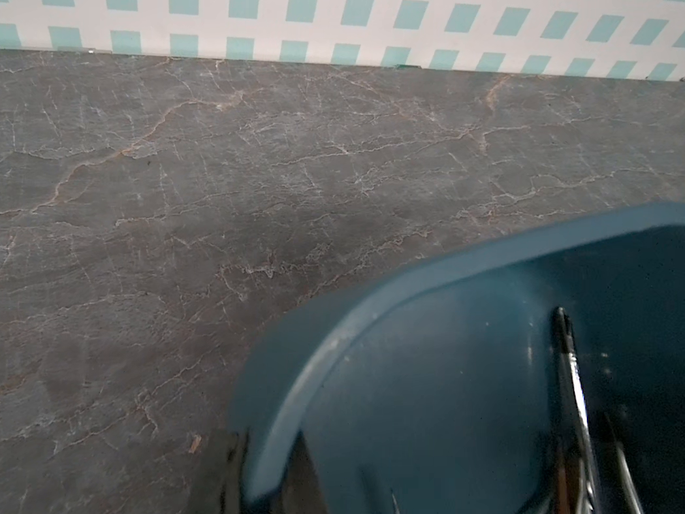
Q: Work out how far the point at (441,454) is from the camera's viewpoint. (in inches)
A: Its depth is about 6 inches.
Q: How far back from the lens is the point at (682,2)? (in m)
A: Maybe 0.54 metres.
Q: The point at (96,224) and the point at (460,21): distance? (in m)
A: My estimate is 0.42 metres.
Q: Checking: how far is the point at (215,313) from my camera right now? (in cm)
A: The depth is 26 centimetres.
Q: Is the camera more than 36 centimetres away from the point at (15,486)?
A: Nope.
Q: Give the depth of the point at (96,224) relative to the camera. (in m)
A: Somewhere near 0.27 metres.
